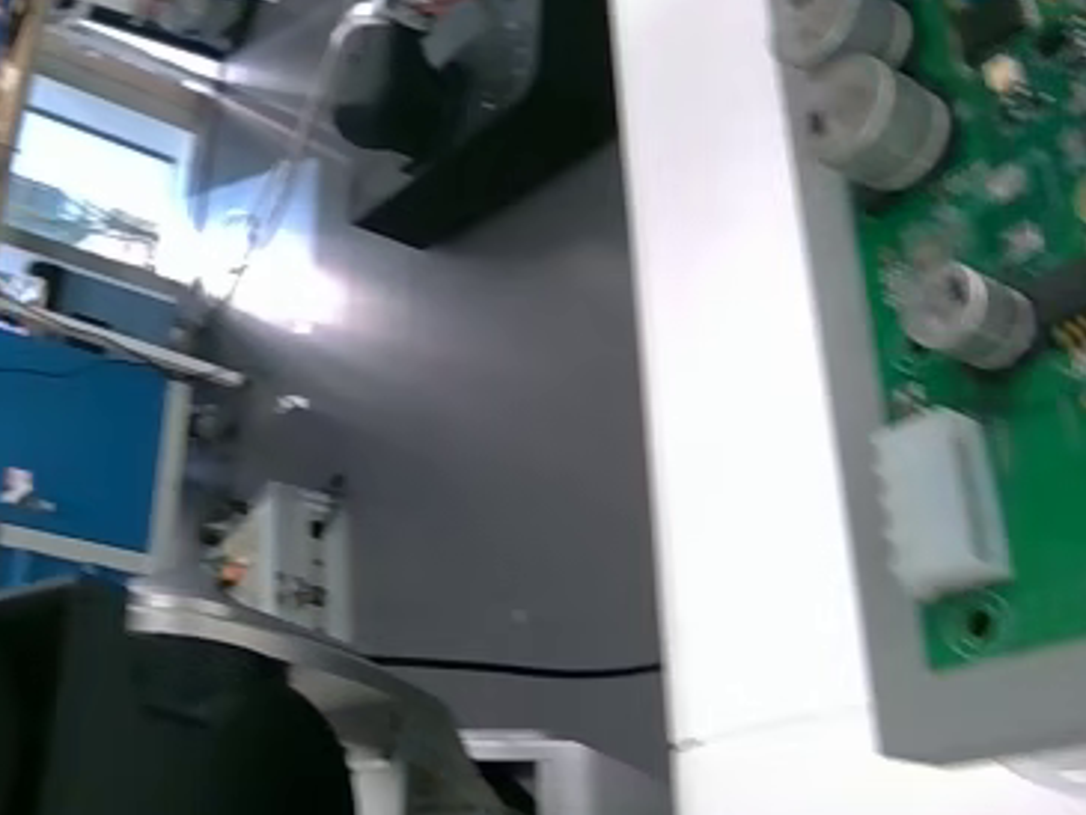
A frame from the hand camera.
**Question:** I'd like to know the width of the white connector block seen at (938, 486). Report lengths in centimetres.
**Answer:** 1.5 cm

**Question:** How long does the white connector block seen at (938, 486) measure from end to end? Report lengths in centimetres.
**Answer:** 2.5 cm

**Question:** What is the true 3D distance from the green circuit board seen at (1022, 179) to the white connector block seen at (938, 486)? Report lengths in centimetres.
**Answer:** 4.8 cm

